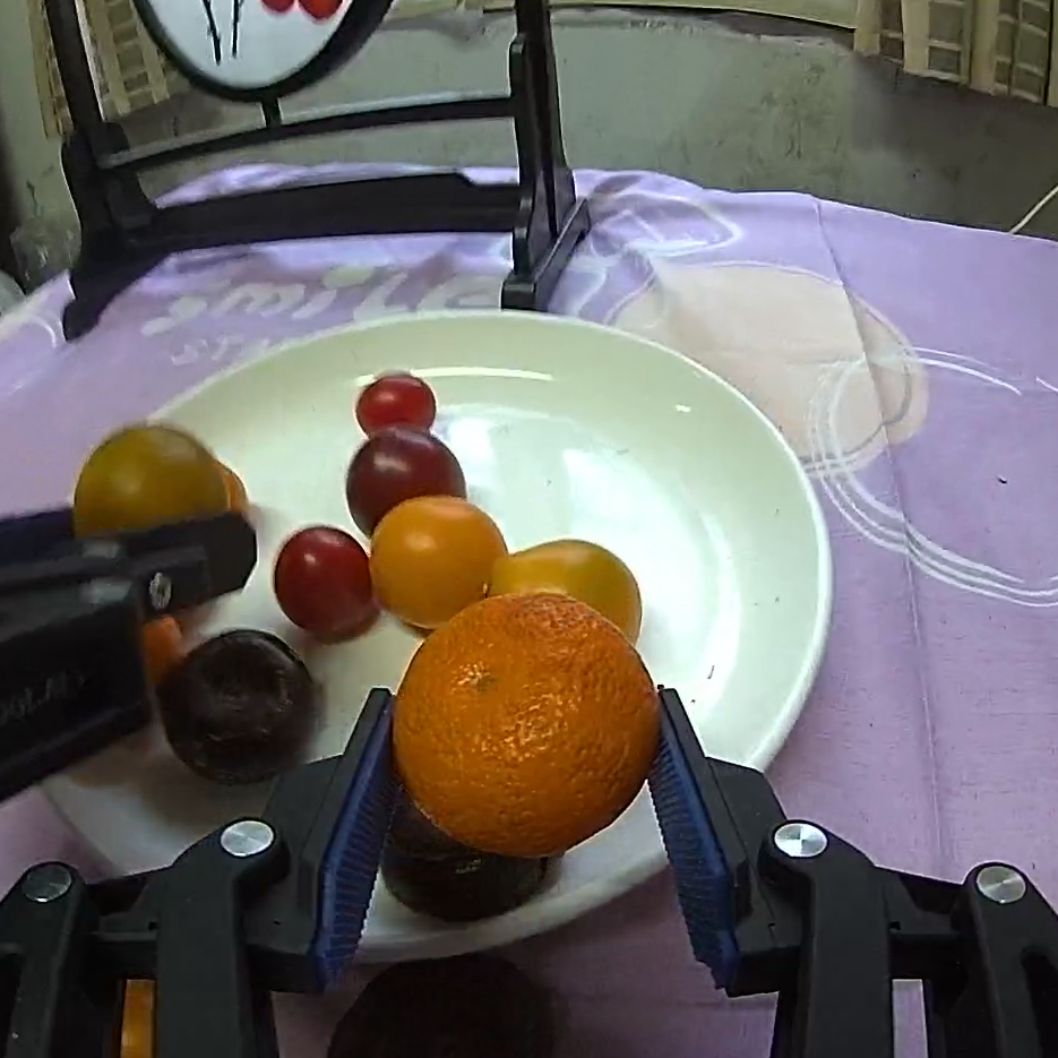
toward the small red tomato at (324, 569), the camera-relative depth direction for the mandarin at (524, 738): farther
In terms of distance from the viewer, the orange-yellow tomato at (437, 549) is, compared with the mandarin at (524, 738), farther.
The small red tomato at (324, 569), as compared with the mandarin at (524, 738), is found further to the left in the image.
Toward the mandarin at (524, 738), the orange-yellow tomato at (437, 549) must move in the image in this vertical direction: down.
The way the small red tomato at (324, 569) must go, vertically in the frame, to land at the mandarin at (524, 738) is down.
